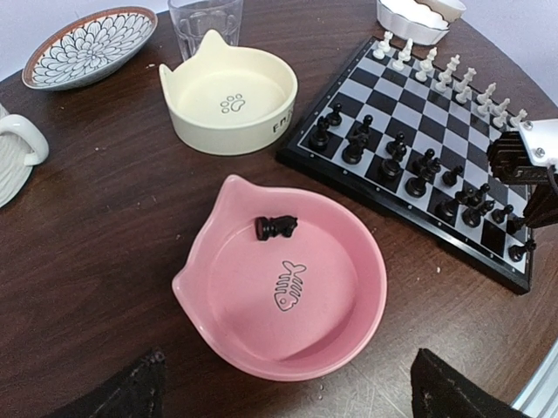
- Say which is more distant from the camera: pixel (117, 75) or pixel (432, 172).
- Pixel (117, 75)
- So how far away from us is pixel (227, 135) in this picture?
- 23.5 centimetres
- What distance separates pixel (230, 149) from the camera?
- 25.2 centimetres
